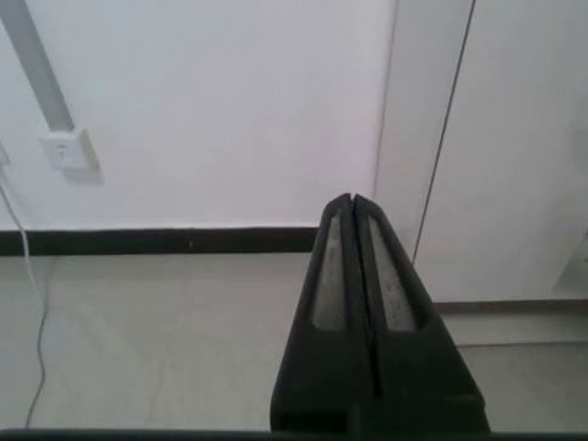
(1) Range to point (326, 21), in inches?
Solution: Around 20.0 in.
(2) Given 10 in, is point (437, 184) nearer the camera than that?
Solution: Nope.
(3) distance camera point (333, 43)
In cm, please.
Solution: Around 52.2 cm.
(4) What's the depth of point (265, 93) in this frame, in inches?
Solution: Around 22.1 in.
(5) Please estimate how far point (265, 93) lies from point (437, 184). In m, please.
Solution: Around 0.288 m.
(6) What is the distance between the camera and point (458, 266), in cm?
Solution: Around 47.2 cm.
